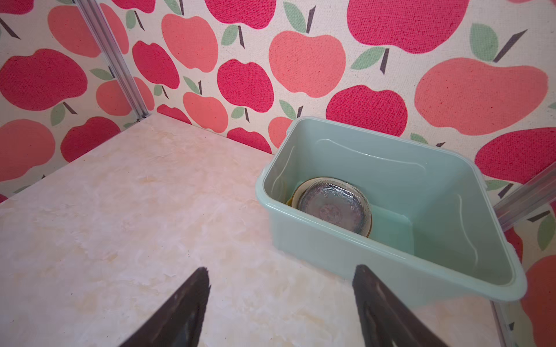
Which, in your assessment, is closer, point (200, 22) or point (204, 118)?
point (200, 22)

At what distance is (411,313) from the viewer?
0.066m

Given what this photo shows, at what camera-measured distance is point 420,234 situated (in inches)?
17.41

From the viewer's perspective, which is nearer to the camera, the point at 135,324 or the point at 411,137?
the point at 135,324

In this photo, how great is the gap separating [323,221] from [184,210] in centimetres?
38.1

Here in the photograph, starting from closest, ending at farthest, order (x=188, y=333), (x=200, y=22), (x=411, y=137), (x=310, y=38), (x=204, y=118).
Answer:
(x=188, y=333)
(x=310, y=38)
(x=411, y=137)
(x=200, y=22)
(x=204, y=118)

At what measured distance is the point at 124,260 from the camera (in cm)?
41.3

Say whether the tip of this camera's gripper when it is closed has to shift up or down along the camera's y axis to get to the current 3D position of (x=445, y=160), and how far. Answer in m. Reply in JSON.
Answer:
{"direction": "up", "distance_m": 0.060}

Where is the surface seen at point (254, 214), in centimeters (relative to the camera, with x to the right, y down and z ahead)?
(-6.6, 11.5, 49.7)

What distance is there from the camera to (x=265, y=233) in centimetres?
46.3

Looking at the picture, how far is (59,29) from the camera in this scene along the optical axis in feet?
1.798

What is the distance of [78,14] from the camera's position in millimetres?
574

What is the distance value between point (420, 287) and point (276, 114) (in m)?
0.480

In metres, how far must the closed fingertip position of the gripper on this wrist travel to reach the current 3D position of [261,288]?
0.343

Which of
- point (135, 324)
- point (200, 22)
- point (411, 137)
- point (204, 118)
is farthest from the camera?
point (204, 118)

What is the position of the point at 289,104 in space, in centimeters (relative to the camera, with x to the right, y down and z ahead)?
(2.3, -16.0, 54.2)

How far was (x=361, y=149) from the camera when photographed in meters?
0.446

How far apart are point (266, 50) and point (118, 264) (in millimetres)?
558

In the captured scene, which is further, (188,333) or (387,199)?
(387,199)

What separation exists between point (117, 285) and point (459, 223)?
0.650 meters

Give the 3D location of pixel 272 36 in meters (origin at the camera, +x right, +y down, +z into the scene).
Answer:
(-0.020, -0.285, 0.457)

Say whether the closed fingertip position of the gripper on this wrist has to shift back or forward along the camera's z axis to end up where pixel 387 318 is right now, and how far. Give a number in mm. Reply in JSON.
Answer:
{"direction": "back", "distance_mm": 28}

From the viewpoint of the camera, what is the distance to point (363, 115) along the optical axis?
18.87 inches

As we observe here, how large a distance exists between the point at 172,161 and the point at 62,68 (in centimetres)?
40.2

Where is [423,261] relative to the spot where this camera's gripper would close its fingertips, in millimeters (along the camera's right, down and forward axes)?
(176, 60, 145)

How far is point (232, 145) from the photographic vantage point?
0.671 m

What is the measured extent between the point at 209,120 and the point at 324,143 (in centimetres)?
44.0
